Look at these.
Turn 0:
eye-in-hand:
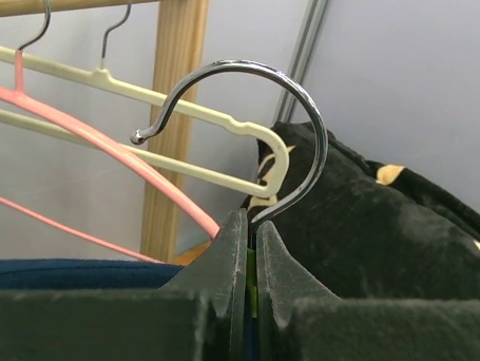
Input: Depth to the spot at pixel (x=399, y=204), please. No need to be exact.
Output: I'd estimate 61cm.
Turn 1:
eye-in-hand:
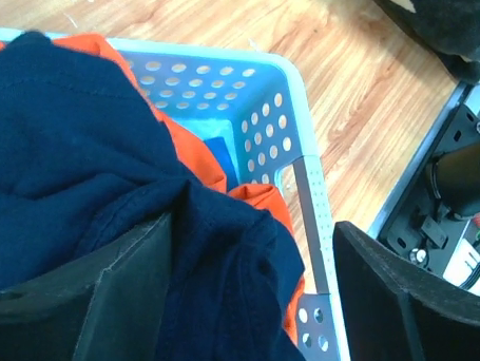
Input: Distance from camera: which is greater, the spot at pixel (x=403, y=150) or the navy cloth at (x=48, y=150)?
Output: The spot at pixel (x=403, y=150) is the more distant one.
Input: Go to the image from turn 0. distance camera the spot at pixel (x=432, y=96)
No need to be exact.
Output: It's roughly 67cm from the lens.
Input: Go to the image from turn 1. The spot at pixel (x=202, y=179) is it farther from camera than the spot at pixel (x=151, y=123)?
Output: Yes.
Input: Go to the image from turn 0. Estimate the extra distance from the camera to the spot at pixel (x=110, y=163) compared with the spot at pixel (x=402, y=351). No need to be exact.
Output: Close to 61cm.
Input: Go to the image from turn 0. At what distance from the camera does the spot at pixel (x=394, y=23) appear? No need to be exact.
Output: Maybe 67cm.
